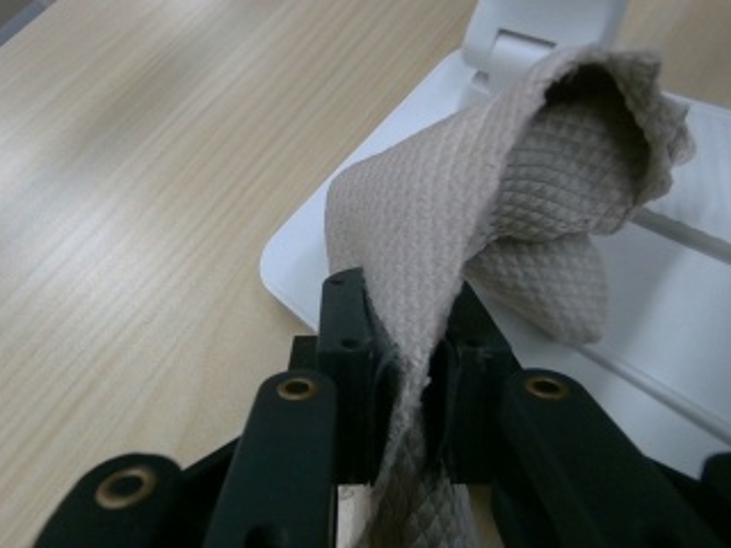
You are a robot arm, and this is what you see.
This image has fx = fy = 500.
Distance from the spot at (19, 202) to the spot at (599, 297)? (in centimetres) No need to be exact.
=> Straight line: 27 centimeters.
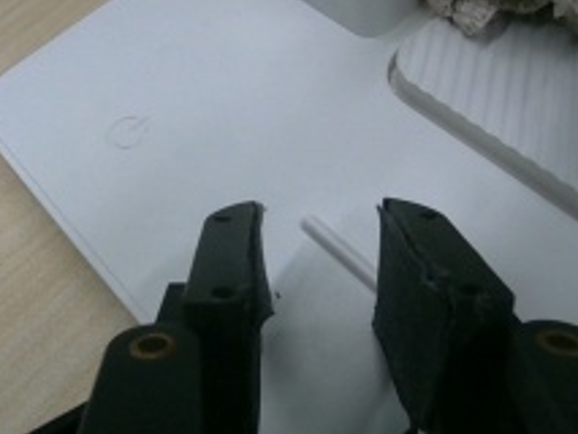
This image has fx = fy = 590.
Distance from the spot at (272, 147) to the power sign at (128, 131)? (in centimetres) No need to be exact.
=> Straight line: 4 centimeters.
